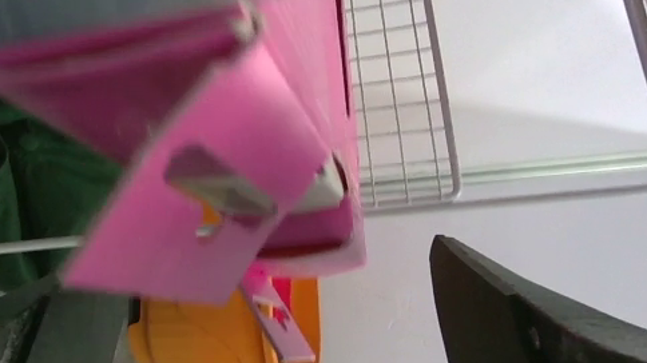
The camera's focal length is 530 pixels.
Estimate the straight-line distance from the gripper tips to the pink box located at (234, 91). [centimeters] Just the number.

10.1

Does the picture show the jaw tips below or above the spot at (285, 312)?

above

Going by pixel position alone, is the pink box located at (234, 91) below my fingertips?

no

